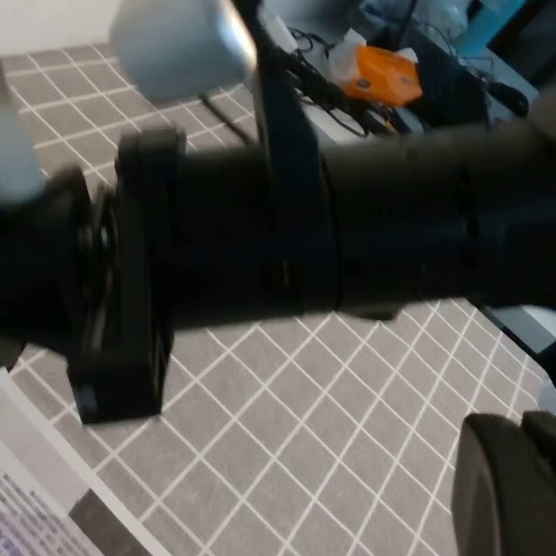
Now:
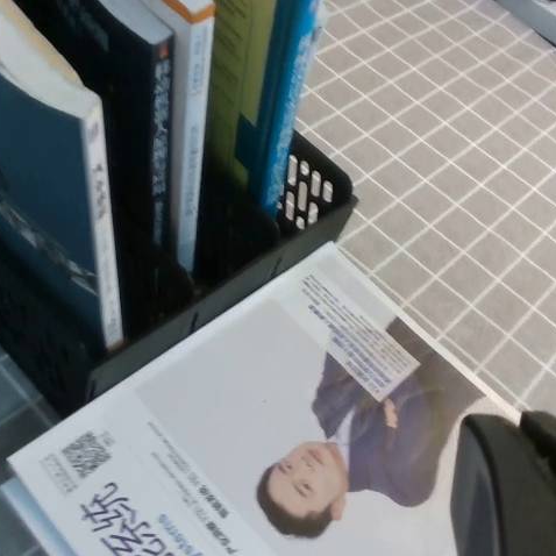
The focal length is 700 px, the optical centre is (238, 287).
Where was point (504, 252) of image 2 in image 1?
[242, 382]
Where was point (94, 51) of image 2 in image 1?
out of view
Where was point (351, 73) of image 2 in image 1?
[76, 140]
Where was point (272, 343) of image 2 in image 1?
out of view
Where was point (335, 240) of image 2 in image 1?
[11, 366]
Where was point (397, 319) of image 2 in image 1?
[88, 492]
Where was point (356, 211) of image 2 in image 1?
hidden
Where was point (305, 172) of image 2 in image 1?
out of view
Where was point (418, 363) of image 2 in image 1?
out of view
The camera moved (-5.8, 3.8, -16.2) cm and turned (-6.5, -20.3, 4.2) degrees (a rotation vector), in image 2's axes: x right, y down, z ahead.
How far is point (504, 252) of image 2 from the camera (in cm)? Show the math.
In image 1: (242, 382)
Lens distortion: small
Corrected for the turn = (242, 382) rotated by (6.5, 20.3, -4.2) degrees = (505, 295)
Disparity in y = 295 - 252 = 43 px
Pixels from centre = 295 - 287 = 8 px
Depth = (focal length * move down - pixels from centre * move ahead) / disparity = (700 * 3.8 - 8 * (-16.2)) / 43 = (2660 - (-129.6)) / 43 = 2789.6 / 43 = 64.9 cm
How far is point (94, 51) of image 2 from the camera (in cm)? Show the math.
In image 1: out of view, so can't triangulate
Depth: about 36.6 cm
